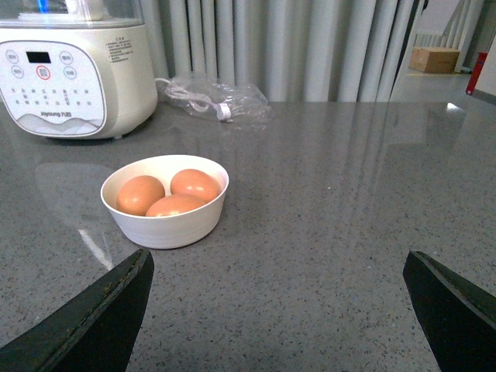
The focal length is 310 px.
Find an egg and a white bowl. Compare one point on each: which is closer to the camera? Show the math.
Egg: at (142, 190), depth ≈ 28.8 cm
White bowl: at (171, 232), depth ≈ 25.6 cm
Comparison: 25.6 < 28.8
Closer: white bowl
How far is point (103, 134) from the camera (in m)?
0.47
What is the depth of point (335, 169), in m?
0.42
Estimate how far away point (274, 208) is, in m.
0.34
